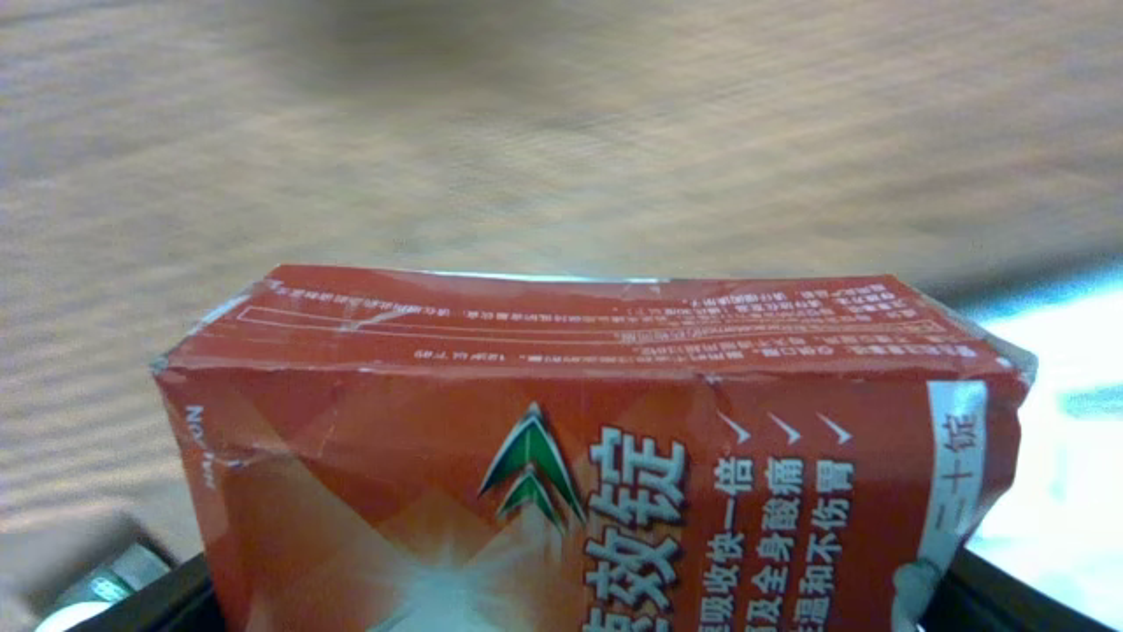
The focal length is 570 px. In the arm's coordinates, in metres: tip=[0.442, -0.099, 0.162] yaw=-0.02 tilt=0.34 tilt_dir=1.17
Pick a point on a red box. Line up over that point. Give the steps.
Red box: at (504, 455)
Going straight down, the gripper lands at: (516, 338)
Offset right in the image ~ -0.010 m
Offset up in the image ~ 0.026 m, after correcting for the viewing angle (in raw pixels, the point is below the landing spot)
Image right, in the arm's axes = (cos(yaw), sin(yaw)) = (cos(-0.02), sin(-0.02)) = (1.000, -0.020)
Image up, in the arm's axes = (-sin(yaw), cos(yaw)) = (0.020, 1.000)
Move = offset right * image right + offset up * image up = -0.010 * (1.000, -0.020) + 0.026 * (0.020, 1.000) = (-0.009, 0.026) m
Target = tip + move = (0.442, -0.099) + (-0.009, 0.026) = (0.433, -0.073) m
Length of the move = sqrt((-0.009)**2 + 0.026**2) = 0.028 m
Lined up to begin with (within 0.02 m)? 0.028 >= 0.02, so no
